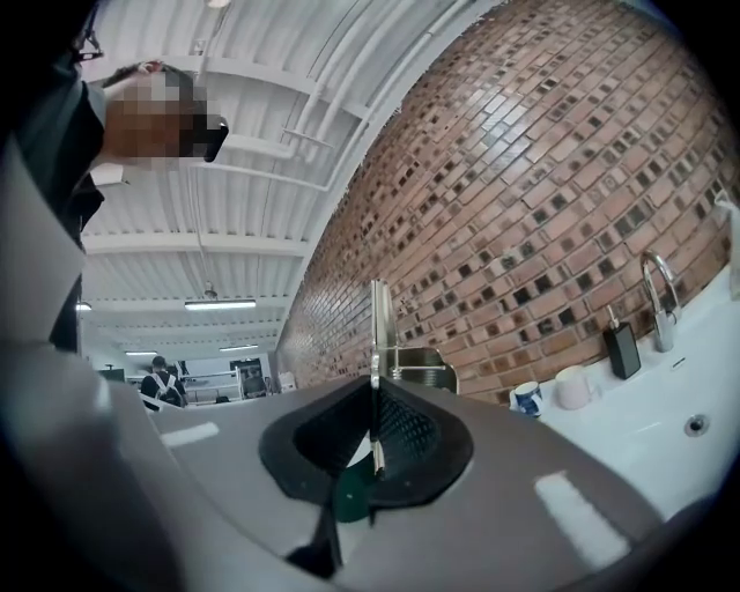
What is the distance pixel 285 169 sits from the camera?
4.576 feet

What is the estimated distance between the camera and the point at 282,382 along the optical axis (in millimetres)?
2886

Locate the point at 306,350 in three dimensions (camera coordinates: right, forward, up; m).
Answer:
(-0.938, 2.276, -0.848)

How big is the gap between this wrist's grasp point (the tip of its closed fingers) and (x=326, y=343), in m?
1.730

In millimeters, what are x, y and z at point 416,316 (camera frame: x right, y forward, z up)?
(205, 822, -125)

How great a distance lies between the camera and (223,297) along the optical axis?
2721mm

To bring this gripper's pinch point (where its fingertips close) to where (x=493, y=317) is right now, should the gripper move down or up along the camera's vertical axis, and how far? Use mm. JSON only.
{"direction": "down", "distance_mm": 44}

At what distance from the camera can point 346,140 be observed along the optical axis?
4.450 feet

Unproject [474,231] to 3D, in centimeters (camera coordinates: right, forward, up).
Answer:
(38.1, 59.3, 22.2)

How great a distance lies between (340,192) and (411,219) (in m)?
0.951

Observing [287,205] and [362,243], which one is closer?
[362,243]

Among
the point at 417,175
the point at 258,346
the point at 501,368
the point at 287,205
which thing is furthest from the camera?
the point at 258,346

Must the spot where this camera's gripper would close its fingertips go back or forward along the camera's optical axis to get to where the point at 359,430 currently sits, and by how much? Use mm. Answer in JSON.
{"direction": "back", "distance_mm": 22}

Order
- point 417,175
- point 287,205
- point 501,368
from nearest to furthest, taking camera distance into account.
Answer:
point 501,368 → point 417,175 → point 287,205

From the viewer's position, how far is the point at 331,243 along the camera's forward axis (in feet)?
5.195

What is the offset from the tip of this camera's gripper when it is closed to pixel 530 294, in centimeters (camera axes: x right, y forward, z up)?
(50.4, 34.2, 4.0)

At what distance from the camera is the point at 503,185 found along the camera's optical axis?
486 millimetres

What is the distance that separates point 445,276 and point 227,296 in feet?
12.124

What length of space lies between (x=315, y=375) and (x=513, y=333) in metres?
2.199

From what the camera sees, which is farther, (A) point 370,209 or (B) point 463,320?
(A) point 370,209

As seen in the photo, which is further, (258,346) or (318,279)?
(258,346)

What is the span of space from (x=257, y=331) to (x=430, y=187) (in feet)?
15.346

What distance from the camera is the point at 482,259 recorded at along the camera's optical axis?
1.888ft

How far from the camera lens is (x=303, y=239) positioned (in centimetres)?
232.7

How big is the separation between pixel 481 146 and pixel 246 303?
328.4cm

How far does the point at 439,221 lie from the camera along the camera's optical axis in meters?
0.709

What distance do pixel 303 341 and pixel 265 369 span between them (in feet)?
8.901
